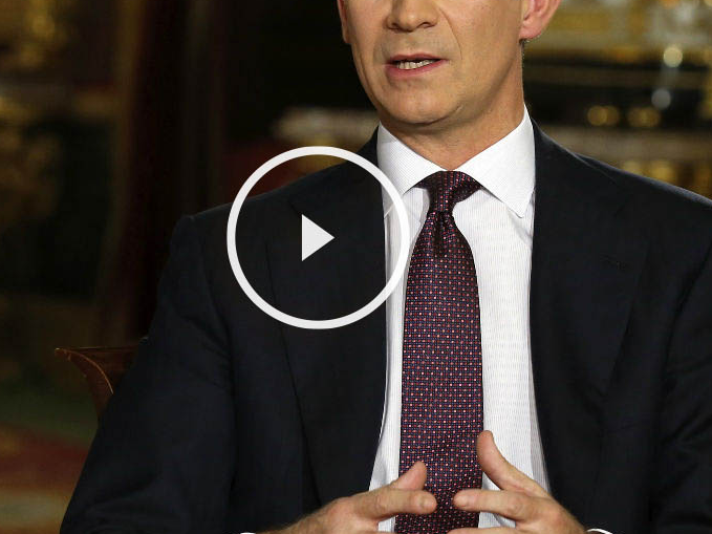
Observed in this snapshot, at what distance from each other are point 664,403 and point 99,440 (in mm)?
540

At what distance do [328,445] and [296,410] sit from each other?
0.08m

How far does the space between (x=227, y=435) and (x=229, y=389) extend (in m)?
0.05

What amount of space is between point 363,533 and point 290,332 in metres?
0.57

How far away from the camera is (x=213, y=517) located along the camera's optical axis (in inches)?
149

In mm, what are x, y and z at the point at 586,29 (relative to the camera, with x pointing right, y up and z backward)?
(660, 678, -11249)

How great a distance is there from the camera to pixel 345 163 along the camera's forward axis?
3994 mm

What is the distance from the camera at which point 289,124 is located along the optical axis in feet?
32.9

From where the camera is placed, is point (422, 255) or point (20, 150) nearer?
point (422, 255)

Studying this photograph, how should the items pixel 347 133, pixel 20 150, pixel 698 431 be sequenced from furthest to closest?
pixel 20 150
pixel 347 133
pixel 698 431

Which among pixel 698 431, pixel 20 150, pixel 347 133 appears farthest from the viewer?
pixel 20 150

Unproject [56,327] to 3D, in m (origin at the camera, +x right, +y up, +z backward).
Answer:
(-1.13, -0.23, -14.85)

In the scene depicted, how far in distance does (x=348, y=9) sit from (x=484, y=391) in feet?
1.28

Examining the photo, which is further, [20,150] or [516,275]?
[20,150]

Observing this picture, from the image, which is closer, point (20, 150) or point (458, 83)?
point (458, 83)

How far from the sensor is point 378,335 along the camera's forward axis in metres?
3.76

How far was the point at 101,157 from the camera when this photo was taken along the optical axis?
14665 mm

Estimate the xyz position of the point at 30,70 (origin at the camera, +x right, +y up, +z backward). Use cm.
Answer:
(-122, 74, -1475)

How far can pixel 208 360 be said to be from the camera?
150 inches

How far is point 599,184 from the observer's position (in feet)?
12.8

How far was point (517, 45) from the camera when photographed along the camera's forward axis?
386 centimetres

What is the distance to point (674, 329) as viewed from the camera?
3746 millimetres

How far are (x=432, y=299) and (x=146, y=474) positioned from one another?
320 millimetres
